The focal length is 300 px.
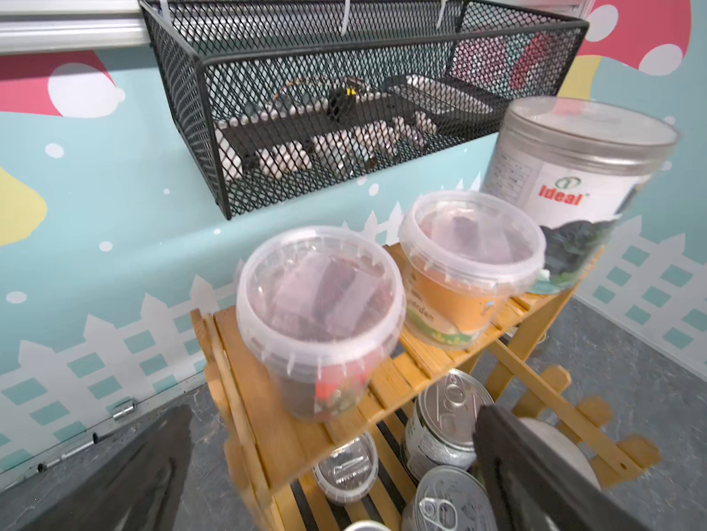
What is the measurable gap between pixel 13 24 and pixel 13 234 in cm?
16.4

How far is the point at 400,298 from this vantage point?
0.117 m

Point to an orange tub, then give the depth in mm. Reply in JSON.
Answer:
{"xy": [465, 267], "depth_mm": 135}

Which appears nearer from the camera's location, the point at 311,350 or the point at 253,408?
the point at 311,350

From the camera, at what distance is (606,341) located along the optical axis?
1.841ft

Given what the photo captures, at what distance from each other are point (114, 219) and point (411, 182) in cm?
45.8

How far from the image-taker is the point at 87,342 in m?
0.332

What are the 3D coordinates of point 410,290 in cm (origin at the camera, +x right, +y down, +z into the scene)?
(3.1, 1.3, 16.9)

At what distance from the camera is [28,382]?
0.312 meters

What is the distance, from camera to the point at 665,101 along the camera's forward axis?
50.6 centimetres

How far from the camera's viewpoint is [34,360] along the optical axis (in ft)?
0.999

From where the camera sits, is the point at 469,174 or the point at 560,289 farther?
the point at 469,174

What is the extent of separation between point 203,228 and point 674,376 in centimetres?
74.9

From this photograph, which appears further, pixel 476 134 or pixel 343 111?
pixel 476 134

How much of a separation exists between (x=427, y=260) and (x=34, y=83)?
1.032 feet

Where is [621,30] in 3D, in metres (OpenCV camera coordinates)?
(0.439, -0.365, 0.515)

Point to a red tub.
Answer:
(319, 317)

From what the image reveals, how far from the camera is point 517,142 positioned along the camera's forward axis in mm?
185

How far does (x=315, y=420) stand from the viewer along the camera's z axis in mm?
141
